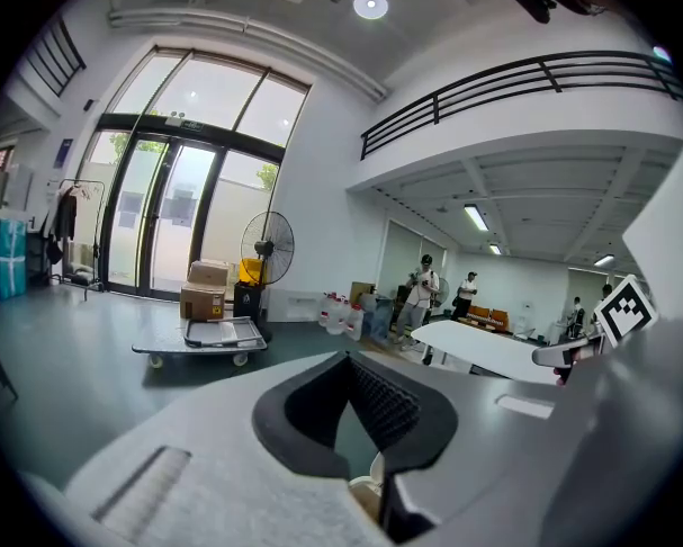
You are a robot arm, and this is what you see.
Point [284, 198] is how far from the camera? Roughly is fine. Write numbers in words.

two hundred fifty-seven centimetres

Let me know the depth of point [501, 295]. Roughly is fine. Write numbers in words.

four hundred seventy-six centimetres

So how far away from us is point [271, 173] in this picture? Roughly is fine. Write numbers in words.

two hundred sixty-four centimetres

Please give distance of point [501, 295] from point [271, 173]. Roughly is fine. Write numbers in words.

seven hundred seventy-eight centimetres

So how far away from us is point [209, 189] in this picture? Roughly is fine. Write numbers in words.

two hundred thirteen centimetres

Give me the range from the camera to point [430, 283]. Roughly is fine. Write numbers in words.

two hundred sixty-seven centimetres

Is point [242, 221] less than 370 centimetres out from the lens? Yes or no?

yes

